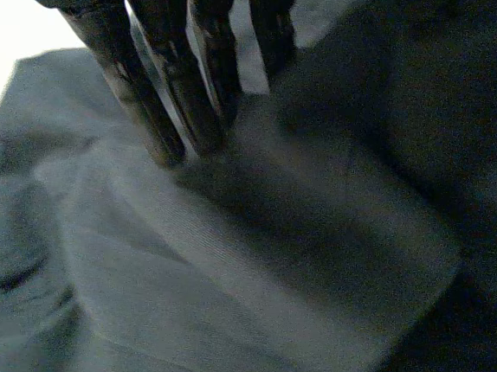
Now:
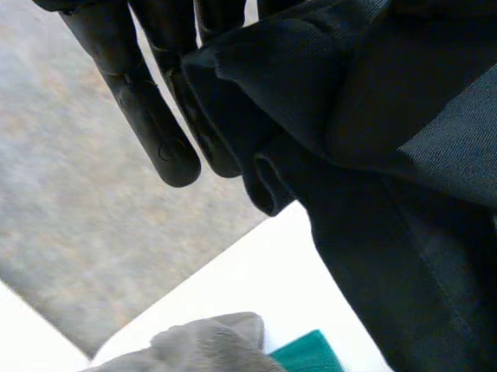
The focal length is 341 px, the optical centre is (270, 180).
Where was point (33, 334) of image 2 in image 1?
out of view
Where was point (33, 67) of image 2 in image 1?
out of view
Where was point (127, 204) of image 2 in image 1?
out of view
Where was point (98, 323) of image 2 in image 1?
out of view
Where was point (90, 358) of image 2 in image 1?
out of view
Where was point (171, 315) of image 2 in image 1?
out of view
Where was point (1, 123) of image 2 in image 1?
out of view
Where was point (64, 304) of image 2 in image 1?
out of view
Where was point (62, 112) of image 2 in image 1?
out of view
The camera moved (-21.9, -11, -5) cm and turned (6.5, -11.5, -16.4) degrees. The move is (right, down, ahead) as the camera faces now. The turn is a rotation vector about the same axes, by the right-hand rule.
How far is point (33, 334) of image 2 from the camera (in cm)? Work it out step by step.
Match in image 1: out of view, so can't triangulate
Depth ≈ 59.2 cm
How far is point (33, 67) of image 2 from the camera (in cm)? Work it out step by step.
Match in image 1: out of view, so can't triangulate
Depth ≈ 54.0 cm
